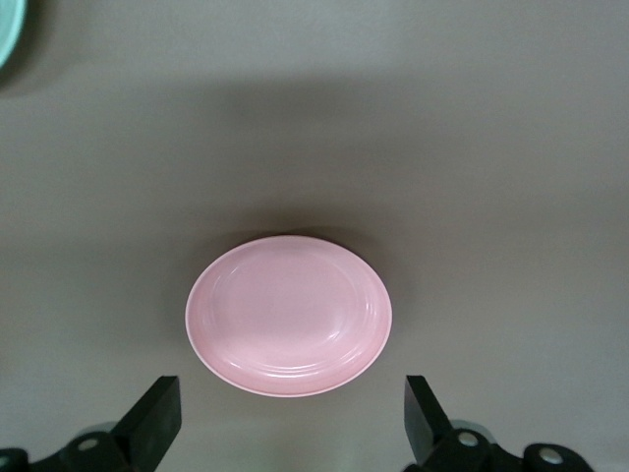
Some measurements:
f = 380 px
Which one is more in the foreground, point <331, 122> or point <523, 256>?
Point <331, 122>.
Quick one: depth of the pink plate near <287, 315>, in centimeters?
38.7cm.
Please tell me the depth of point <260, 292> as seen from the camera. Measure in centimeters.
37.1cm.
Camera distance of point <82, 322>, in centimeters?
37.9cm.
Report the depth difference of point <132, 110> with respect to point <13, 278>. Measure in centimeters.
-6.2cm.
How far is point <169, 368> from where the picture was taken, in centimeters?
41.6cm.
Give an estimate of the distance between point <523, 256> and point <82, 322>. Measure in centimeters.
44.5cm.
